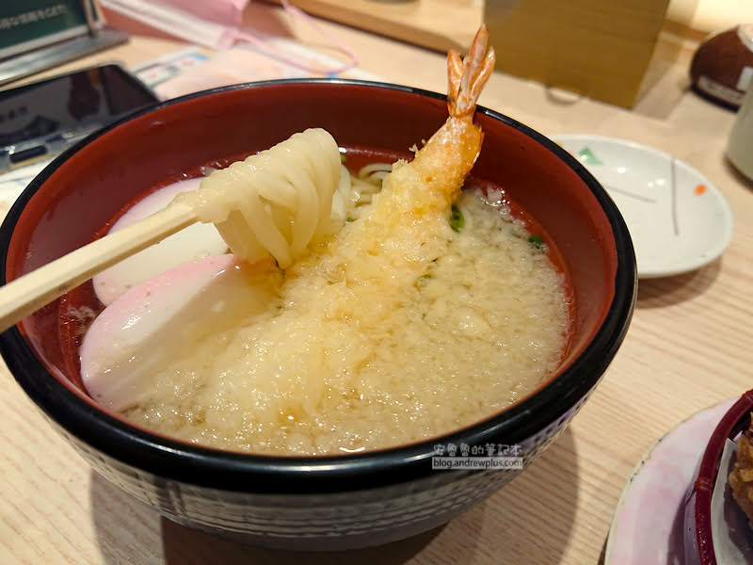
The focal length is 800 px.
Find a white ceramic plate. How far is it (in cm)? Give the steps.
Position in the image: (657, 203)
Opposite edges: (568, 134), (715, 258)
Size in pixels = √((715 - 568)² + (258 - 134)²) = 192 px
Actual size ≈ 6.7 cm
Depth = focal length × actual size / size in pixels = 800 × 6.7 / 192 = 27.9 cm
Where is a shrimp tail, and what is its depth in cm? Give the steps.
Position in the image: (469, 74)
Opposite edges: (455, 116), (486, 26)
Size in pixels = √((486 - 455)² + (116 - 26)²) = 95 px
Actual size ≈ 2.6 cm
Depth = focal length × actual size / size in pixels = 800 × 2.6 / 95 = 21.9 cm
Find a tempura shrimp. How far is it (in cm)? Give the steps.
Position in the image: (446, 142)
Opposite edges: (403, 219), (486, 27)
Size in pixels = √((486 - 403)² + (219 - 27)²) = 209 px
Actual size ≈ 5.6 cm
Depth = focal length × actual size / size in pixels = 800 × 5.6 / 209 = 21.4 cm
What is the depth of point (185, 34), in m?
0.379
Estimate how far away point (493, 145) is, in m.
0.216
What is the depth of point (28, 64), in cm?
34.4
